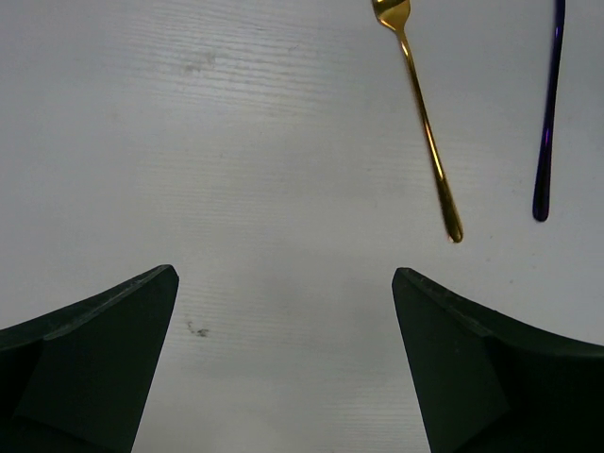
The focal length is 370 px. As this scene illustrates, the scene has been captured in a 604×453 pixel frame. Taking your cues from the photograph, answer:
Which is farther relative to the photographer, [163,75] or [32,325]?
[163,75]

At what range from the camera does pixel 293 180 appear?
0.26 m

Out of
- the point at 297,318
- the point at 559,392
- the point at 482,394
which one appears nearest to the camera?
the point at 559,392

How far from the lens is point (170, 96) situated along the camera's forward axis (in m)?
0.24

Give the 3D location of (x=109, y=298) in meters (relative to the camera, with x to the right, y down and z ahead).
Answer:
(-0.054, 0.019, 0.104)

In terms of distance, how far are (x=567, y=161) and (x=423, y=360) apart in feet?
0.75

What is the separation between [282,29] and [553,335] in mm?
233

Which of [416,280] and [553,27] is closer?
[416,280]

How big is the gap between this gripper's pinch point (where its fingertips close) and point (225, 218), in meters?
0.12

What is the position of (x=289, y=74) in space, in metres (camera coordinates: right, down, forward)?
(-0.006, -0.105, 0.245)

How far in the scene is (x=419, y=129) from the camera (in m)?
0.25

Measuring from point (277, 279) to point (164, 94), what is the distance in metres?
0.15

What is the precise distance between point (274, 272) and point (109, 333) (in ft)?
0.56

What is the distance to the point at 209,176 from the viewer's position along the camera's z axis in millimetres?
254

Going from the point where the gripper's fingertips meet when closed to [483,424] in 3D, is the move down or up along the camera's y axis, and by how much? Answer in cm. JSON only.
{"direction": "down", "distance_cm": 2.4}

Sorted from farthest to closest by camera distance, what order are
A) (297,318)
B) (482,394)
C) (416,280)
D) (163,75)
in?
(297,318) > (163,75) > (416,280) > (482,394)

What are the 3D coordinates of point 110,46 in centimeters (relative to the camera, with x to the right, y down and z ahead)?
(-12.3, -12.2, 23.9)

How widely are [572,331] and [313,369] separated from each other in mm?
201

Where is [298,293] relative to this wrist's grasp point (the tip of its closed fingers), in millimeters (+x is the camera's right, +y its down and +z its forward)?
(6, 28, 120)

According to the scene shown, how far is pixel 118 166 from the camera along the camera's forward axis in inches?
9.91

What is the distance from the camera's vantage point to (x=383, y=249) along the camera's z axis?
0.27 m

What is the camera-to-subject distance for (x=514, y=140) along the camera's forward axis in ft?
0.84

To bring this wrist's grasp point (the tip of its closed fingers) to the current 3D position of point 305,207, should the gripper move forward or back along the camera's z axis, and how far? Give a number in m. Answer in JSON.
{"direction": "forward", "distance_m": 0.110}

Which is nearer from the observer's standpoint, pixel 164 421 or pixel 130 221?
pixel 130 221

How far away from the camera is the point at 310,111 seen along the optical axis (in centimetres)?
24.9

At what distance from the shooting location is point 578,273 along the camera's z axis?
0.27 m

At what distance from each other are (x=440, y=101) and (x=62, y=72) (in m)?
0.25
